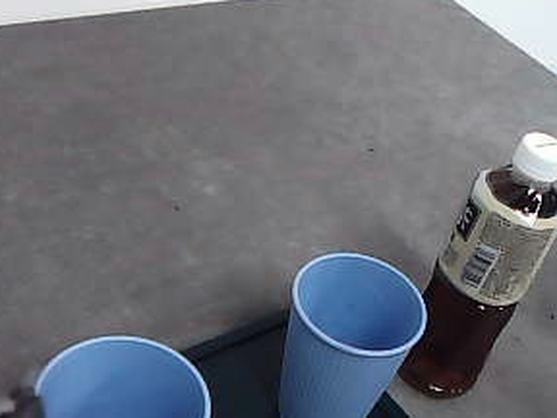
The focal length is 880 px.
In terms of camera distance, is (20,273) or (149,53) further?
(149,53)

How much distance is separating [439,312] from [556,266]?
24.3cm

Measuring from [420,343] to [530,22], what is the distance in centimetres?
109.4

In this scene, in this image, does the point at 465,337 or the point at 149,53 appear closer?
the point at 465,337

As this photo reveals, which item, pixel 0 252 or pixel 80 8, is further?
pixel 80 8

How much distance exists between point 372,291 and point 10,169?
32.7cm

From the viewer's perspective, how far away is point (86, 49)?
2.912 ft

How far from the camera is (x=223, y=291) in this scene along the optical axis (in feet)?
2.214

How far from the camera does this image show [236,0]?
41.18 inches

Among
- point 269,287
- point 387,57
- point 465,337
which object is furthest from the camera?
point 387,57

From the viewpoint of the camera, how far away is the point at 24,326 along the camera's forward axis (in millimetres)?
609

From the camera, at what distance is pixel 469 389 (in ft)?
2.127

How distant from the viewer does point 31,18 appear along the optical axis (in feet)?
2.963

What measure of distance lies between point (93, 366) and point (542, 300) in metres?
0.432

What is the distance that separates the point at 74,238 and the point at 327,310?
0.221 metres

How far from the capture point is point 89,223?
69.8 centimetres

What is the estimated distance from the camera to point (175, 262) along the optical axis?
0.687 m

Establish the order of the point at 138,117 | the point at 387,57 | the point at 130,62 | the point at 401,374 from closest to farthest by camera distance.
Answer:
the point at 401,374 < the point at 138,117 < the point at 130,62 < the point at 387,57

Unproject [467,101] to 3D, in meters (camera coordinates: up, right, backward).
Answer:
(0.125, 0.218, -0.998)

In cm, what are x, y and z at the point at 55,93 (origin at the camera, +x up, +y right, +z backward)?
(10.4, -19.9, -81.7)

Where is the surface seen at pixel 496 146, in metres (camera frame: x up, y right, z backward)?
(0.069, 0.236, -0.936)

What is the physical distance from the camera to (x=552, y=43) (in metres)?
1.670

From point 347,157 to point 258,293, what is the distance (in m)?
0.221
